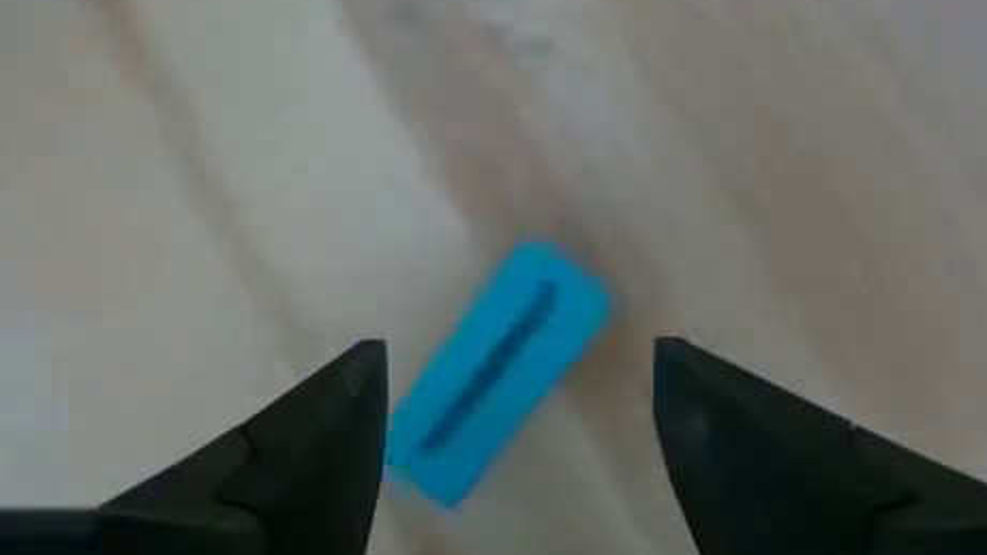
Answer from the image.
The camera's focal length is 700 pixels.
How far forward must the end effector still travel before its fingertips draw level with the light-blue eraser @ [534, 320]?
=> Around 2.3 centimetres to go.
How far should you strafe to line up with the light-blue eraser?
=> Something like 0.6 centimetres right.
